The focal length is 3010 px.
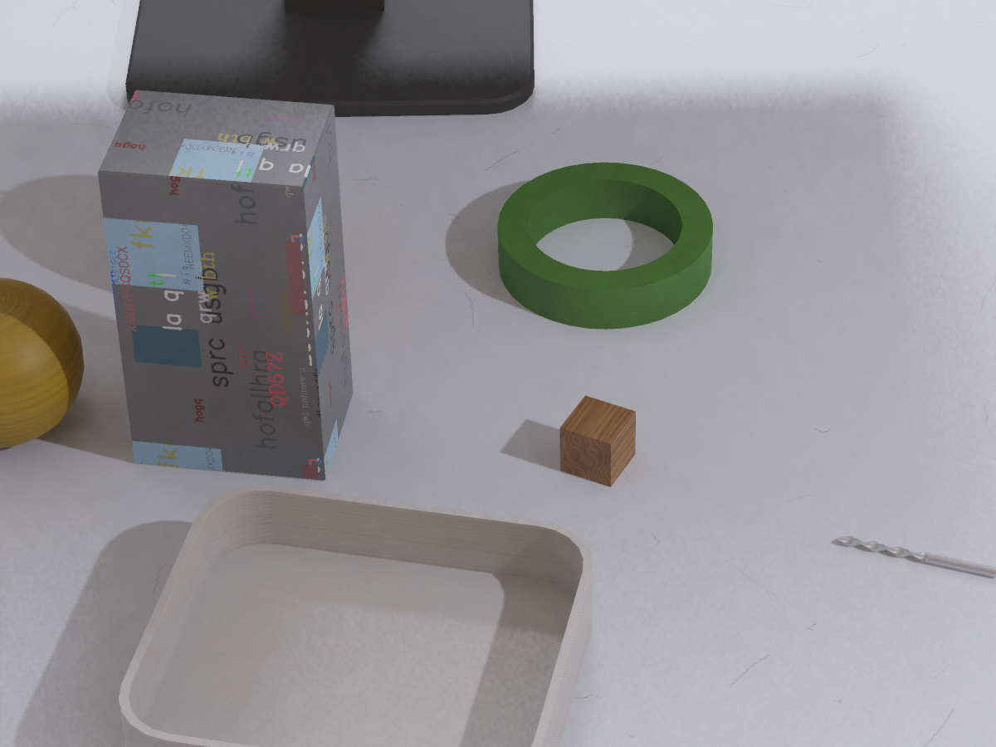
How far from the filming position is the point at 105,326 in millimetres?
1469

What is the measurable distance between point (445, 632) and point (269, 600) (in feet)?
0.262

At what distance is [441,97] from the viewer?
1.600 m

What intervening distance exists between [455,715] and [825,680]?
157 mm

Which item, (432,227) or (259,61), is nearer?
(432,227)

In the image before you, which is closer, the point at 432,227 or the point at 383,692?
the point at 383,692

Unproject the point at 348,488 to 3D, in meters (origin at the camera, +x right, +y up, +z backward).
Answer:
(-0.068, -0.052, -1.372)

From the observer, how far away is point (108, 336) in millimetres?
1463

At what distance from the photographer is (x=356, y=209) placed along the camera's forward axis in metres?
1.540

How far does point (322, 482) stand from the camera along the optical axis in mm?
1376

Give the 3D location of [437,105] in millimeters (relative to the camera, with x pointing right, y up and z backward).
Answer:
(-32, 142, -1598)

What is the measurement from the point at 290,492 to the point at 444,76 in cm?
37.0

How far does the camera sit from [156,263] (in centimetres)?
131.1

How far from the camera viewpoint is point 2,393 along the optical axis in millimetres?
1354

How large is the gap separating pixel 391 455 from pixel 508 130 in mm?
267

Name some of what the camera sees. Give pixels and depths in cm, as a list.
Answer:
- block [598, 441]: 135.6 cm

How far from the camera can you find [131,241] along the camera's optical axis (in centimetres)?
130.6

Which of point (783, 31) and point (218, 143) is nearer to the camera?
point (218, 143)
